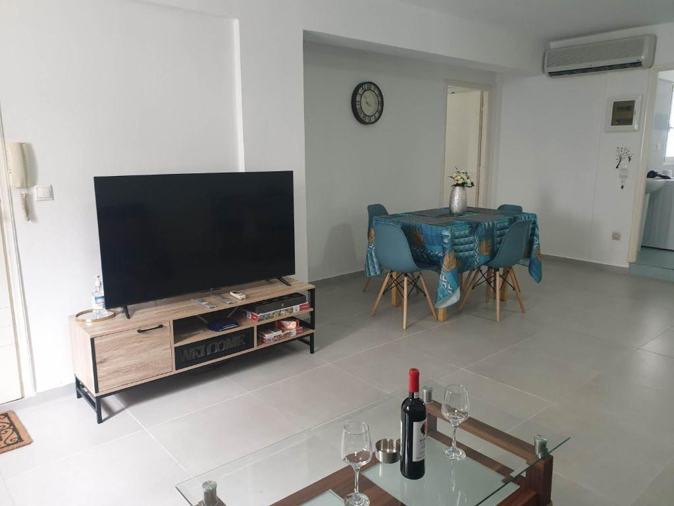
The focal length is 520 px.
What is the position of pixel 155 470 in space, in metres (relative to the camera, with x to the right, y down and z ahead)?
(-0.86, 1.03, 2.47)

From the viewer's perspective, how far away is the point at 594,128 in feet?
21.1

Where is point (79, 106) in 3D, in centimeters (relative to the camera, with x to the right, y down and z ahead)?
(-151, -86, 305)

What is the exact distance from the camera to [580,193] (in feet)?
21.9

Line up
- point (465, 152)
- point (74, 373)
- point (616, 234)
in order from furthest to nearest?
point (465, 152)
point (616, 234)
point (74, 373)

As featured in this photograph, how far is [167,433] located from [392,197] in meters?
4.21

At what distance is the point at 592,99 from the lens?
21.0ft

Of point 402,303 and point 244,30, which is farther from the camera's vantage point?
point 402,303

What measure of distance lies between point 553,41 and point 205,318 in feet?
18.7

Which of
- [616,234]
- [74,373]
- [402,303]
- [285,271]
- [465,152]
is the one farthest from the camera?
[465,152]

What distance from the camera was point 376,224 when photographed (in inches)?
176

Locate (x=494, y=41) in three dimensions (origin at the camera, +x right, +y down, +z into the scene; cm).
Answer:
(177, -237, 583)

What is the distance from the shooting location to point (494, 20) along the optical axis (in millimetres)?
5477

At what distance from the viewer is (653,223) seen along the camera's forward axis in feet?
23.4

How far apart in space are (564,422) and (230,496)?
197 cm

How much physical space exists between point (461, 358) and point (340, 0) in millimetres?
2992

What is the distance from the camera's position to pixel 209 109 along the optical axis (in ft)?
11.8

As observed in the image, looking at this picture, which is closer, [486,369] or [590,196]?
[486,369]

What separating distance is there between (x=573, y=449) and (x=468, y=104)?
5913mm

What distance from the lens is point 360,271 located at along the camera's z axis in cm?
612

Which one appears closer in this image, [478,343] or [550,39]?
[478,343]

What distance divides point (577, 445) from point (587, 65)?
5.11m

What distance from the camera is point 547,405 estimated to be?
10.1 feet
